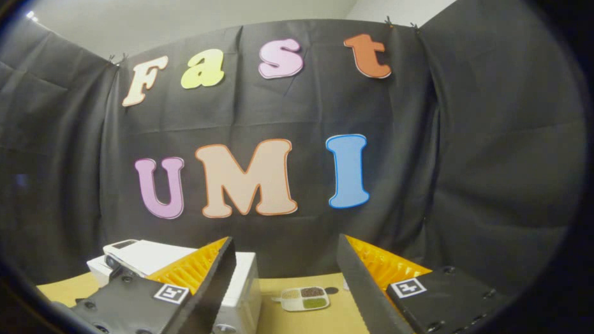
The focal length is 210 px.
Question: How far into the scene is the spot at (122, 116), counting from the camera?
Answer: It's roughly 715 millimeters from the lens.

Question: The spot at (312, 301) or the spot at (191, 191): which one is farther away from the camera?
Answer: The spot at (191, 191) lies farther out.

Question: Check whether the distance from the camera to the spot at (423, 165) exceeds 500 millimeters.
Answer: yep

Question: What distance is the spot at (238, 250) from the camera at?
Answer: The spot at (238, 250) sits about 740 millimeters away.

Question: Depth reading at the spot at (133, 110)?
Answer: 720 millimeters.

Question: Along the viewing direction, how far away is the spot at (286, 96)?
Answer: I'd say 753 millimeters.

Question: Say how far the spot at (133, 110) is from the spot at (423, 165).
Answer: Roughly 1364 millimeters in a straight line.

